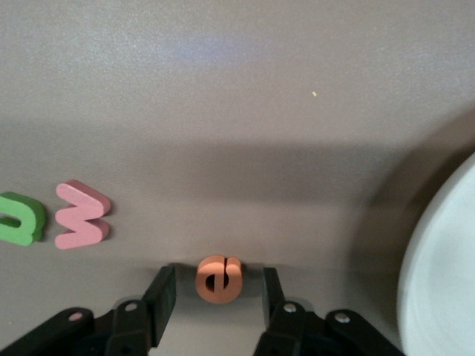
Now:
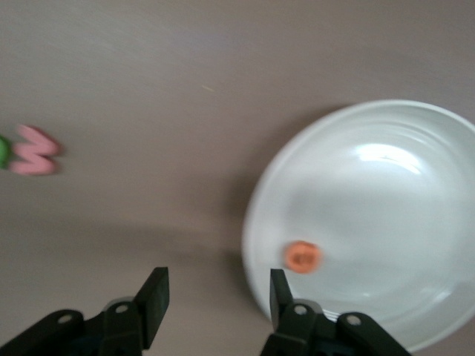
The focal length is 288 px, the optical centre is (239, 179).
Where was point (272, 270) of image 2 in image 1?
on the gripper
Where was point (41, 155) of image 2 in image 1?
[89, 219]
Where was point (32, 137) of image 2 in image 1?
[74, 197]
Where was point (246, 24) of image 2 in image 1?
out of view
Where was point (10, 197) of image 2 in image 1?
[56, 275]
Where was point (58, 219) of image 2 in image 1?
[120, 296]
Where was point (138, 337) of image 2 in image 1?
on the gripper
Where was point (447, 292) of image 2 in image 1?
out of view
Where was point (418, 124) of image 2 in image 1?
out of view
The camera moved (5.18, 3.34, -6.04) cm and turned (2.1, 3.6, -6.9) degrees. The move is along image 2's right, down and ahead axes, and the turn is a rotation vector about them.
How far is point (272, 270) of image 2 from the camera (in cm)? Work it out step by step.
In image 1: it moves with the camera, so can't triangulate
Depth ≈ 15.1 cm
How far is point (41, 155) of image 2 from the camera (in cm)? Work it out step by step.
In image 1: (89, 219)
Lens distortion: small
Corrected for the turn = (89, 219) rotated by (-2.1, -3.6, 6.9) degrees = (60, 211)
Parallax in y = 211 - 155 = 56 px
Pixels from centre = 211 - 179 = 32 px
Depth = (focal length × move down - pixels from centre × move ahead) / parallax = (288 × 3.34 - 32 × (-6.04)) / 56 = (961.92 - (-193.28)) / 56 = 1155.2 / 56 = 20.6 cm
